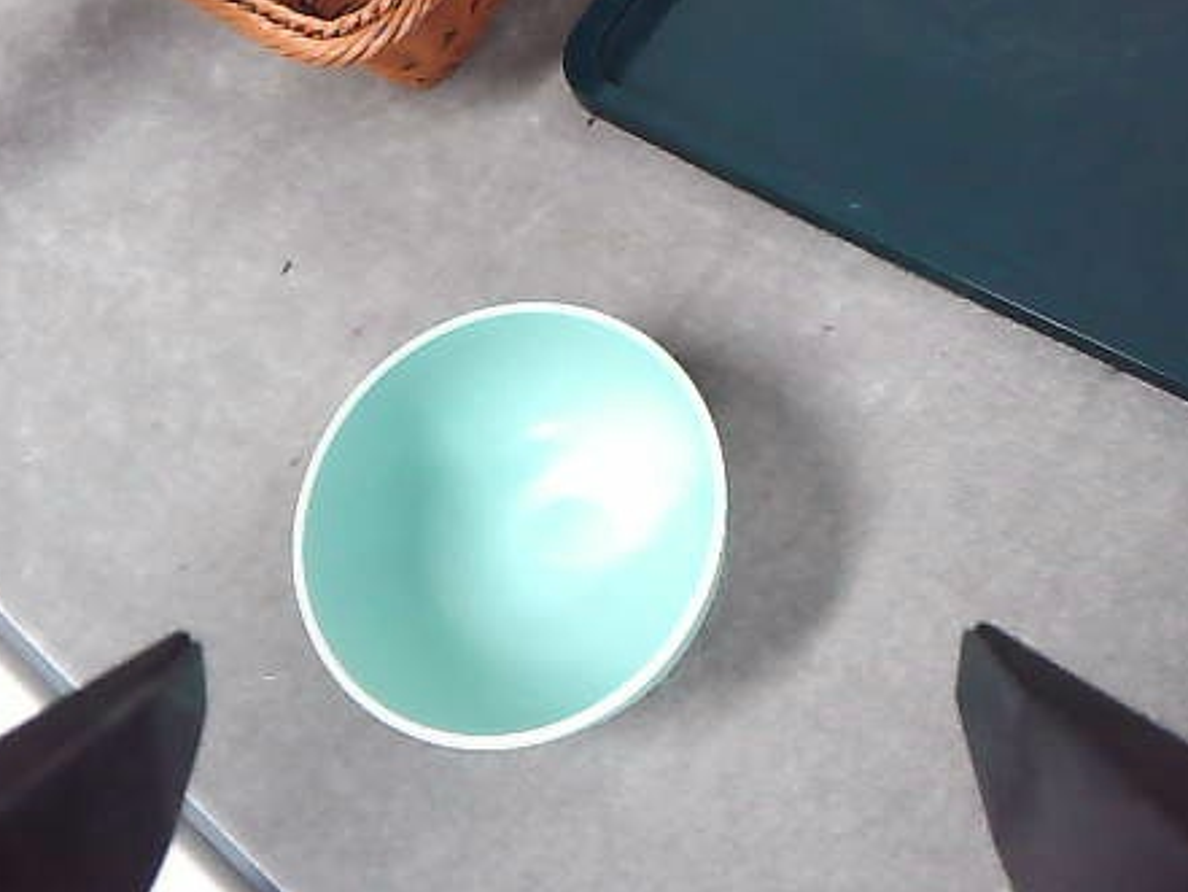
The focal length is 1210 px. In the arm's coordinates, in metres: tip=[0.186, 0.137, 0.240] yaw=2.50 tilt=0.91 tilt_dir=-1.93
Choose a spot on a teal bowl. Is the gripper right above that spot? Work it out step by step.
Teal bowl: at (510, 524)
Spot straight below the gripper: (868, 885)
Offset right in the image: about -0.097 m
Offset up in the image: about 0.103 m
Image right, in the arm's axes = (cos(yaw), sin(yaw)) = (cos(2.50), sin(2.50)) = (-0.801, 0.598)
Image up, in the arm's axes = (-sin(yaw), cos(yaw)) = (-0.598, -0.801)
Move = offset right * image right + offset up * image up = -0.097 * (-0.801, 0.598) + 0.103 * (-0.598, -0.801) = (0.016, -0.141) m
Goal = tip + move = (0.186, 0.137) + (0.016, -0.141) = (0.202, -0.004) m
Distance to move = sqrt(0.016^2 + (-0.141)^2) = 0.142 m
Lined up (within 0.02 m)? 0.142 >= 0.02, so no
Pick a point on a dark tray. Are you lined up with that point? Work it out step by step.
Dark tray: at (990, 74)
Spot straight below the gripper: (868, 885)
Offset right in the image: about 0.062 m
Offset up in the image: about 0.233 m
Image right, in the arm's axes = (cos(yaw), sin(yaw)) = (cos(2.50), sin(2.50)) = (-0.801, 0.598)
Image up, in the arm's axes = (-sin(yaw), cos(yaw)) = (-0.598, -0.801)
Move = offset right * image right + offset up * image up = 0.062 * (-0.801, 0.598) + 0.233 * (-0.598, -0.801) = (-0.189, -0.150) m
Goal = tip + move = (0.186, 0.137) + (-0.189, -0.150) = (-0.003, -0.013) m
Distance to move = sqrt((-0.189)^2 + (-0.150)^2) = 0.241 m
Lined up (within 0.02 m)? 0.241 >= 0.02, so no
